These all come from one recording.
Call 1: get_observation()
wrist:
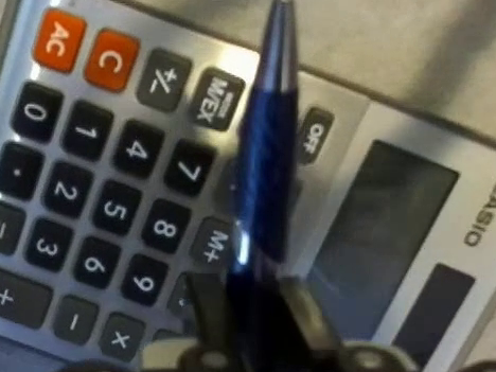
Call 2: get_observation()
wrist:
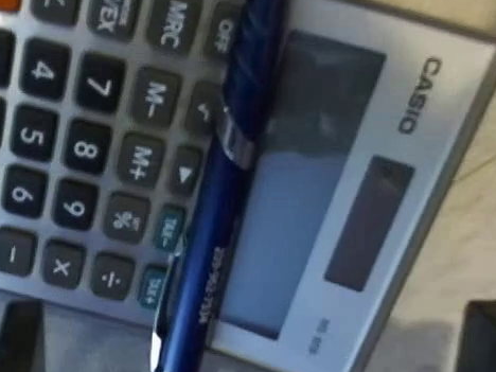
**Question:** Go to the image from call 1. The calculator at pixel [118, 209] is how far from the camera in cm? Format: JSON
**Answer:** {"value_cm": 20}

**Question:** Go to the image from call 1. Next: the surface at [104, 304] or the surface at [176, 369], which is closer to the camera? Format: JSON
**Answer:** {"value": "surface at [176, 369]"}

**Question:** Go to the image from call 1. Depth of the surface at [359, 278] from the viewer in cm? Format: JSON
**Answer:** {"value_cm": 21}

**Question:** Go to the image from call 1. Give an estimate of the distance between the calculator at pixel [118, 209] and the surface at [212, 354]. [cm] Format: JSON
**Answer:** {"value_cm": 8}

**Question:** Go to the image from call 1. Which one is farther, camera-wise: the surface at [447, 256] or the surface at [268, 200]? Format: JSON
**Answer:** {"value": "surface at [447, 256]"}

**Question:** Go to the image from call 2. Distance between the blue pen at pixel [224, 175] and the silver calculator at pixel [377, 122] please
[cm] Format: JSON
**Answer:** {"value_cm": 4}

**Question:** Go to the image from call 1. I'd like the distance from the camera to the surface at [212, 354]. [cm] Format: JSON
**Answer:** {"value_cm": 13}

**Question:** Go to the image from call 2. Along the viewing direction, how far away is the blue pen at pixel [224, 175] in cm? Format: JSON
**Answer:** {"value_cm": 19}

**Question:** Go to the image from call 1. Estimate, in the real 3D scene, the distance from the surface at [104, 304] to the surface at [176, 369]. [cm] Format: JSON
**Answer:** {"value_cm": 9}

